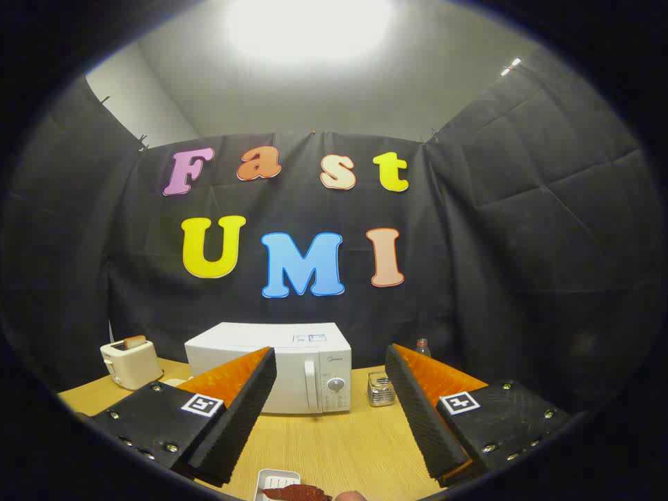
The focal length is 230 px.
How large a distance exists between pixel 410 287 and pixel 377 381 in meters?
0.552

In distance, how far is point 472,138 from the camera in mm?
682

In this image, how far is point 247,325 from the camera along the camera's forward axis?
2.106 feet

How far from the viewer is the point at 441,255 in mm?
943

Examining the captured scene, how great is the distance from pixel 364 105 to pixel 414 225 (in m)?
1.614

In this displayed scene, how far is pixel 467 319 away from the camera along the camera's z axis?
27.93 inches

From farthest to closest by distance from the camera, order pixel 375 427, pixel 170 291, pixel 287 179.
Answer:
1. pixel 287 179
2. pixel 170 291
3. pixel 375 427

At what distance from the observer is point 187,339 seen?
2.493ft

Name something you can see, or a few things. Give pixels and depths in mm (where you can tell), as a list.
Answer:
- toaster (131, 362)
- glass jar (380, 390)
- wooden table (328, 445)
- white microwave (283, 366): 416 mm

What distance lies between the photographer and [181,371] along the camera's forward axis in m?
0.608

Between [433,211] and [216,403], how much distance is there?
1.118 metres

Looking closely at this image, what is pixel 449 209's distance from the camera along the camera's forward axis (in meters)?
0.906

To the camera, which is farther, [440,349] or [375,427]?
[440,349]

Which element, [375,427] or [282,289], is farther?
[282,289]

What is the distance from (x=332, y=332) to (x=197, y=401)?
21.39 inches

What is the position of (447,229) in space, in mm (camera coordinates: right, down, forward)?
(503, -109, 920)

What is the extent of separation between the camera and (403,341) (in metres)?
0.889

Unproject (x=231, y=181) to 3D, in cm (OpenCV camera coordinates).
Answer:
(-49.6, -38.6, 98.3)
